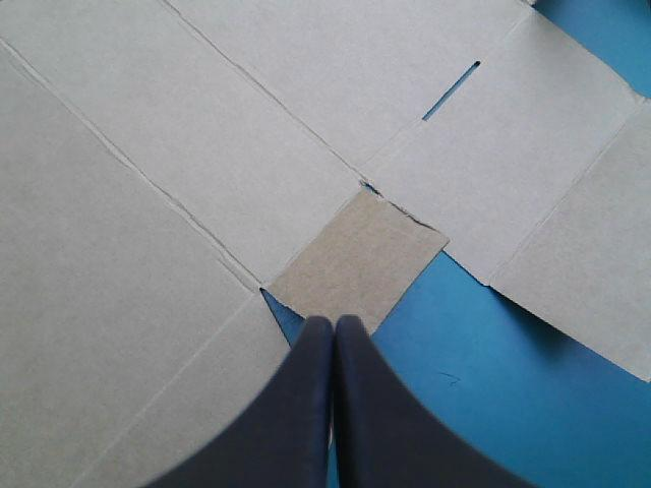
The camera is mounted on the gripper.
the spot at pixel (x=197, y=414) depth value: 30.4 cm
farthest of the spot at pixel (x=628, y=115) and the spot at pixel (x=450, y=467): the spot at pixel (x=628, y=115)
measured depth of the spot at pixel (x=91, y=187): 33.3 cm
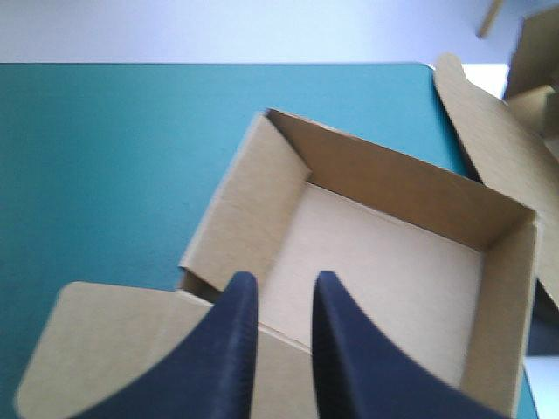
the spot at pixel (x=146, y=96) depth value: 57.8 cm
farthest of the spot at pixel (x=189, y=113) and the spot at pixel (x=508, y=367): the spot at pixel (x=189, y=113)
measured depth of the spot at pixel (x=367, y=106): 58.7 cm
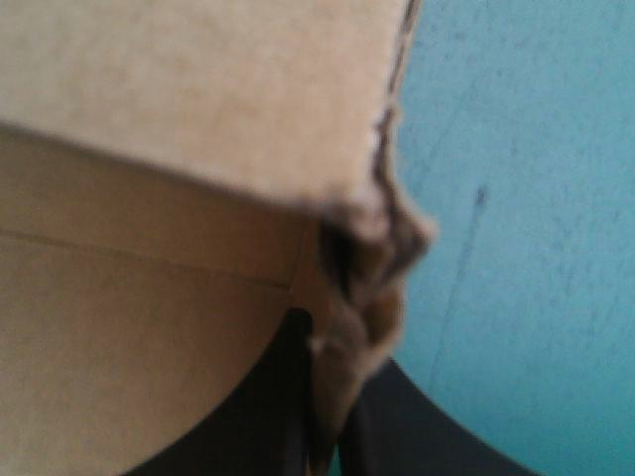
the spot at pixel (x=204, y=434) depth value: 6.9 cm
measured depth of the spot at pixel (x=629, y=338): 24.9 cm
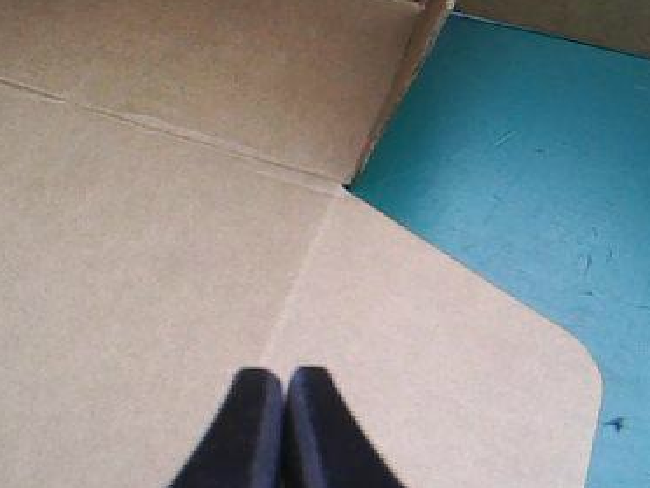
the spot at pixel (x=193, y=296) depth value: 28.0 cm
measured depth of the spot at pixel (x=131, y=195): 30.0 cm
